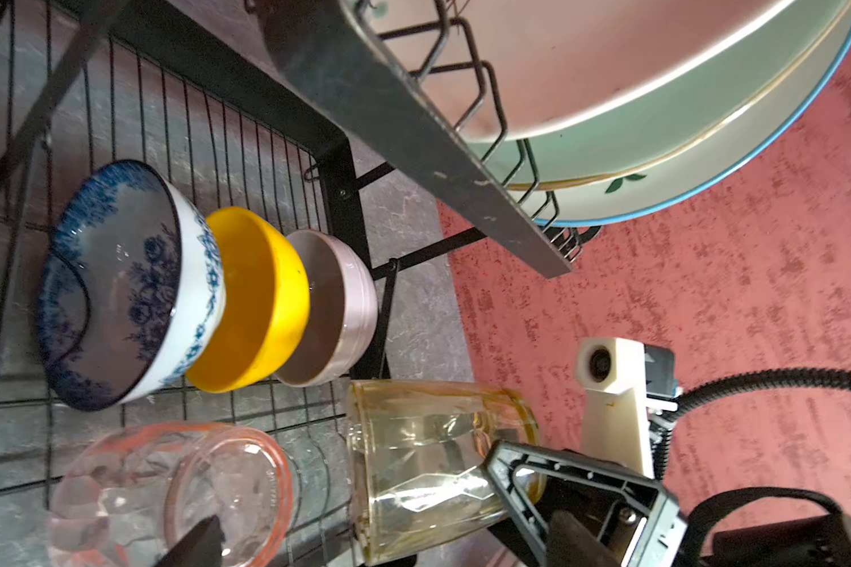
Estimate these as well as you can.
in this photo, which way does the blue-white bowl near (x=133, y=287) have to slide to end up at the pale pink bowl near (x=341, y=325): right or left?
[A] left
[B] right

B

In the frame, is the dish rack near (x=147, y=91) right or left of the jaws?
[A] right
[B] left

B

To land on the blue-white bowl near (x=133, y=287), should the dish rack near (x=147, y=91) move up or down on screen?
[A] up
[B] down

B

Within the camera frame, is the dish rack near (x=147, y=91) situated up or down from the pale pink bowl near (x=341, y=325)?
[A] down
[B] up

B

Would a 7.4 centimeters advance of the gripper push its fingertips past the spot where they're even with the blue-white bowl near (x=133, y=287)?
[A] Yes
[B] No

B

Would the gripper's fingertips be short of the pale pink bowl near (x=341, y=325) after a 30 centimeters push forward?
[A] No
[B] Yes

A

